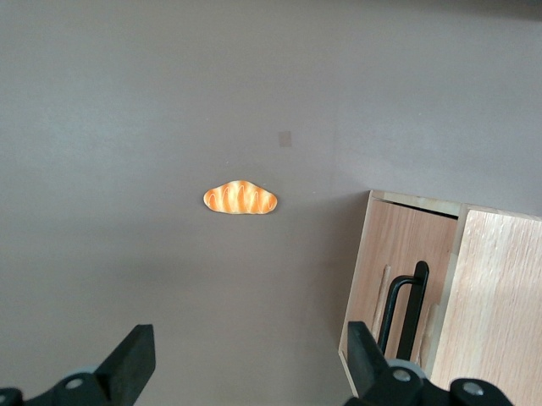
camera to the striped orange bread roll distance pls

Around 601 millimetres

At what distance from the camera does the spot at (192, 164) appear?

Around 631 millimetres

